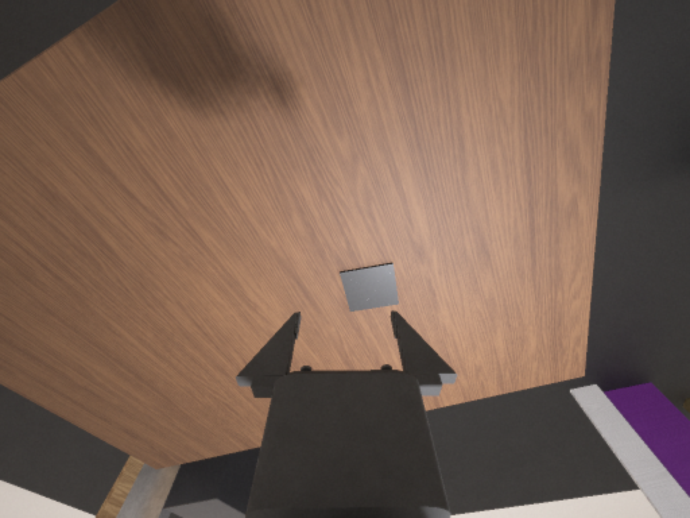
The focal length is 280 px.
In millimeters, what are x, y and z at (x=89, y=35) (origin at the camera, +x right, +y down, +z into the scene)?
(-218, -191, 240)

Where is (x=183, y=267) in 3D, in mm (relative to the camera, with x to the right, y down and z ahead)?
(-213, 12, 372)

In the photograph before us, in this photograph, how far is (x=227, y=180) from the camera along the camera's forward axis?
0.308 meters

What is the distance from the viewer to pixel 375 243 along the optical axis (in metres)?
0.353

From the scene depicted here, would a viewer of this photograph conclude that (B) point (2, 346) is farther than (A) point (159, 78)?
Yes

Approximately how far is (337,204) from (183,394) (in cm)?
47.9

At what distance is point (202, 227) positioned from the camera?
339 mm

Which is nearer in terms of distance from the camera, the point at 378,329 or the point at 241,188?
the point at 241,188

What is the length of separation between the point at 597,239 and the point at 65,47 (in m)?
1.854

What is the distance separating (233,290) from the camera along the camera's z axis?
1.290 feet

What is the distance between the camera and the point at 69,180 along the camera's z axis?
0.308 m

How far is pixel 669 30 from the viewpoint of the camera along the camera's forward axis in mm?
935

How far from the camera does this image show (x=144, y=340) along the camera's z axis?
0.448 meters

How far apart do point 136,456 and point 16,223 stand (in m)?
0.617

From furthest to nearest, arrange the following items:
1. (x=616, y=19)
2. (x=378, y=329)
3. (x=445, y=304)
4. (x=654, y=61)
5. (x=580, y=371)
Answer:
(x=654, y=61)
(x=616, y=19)
(x=580, y=371)
(x=378, y=329)
(x=445, y=304)

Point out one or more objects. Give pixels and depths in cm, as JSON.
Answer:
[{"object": "tile", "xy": [369, 286], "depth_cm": 38.6}]

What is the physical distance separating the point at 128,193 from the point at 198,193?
0.079 m

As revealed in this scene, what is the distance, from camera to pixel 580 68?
0.835 feet
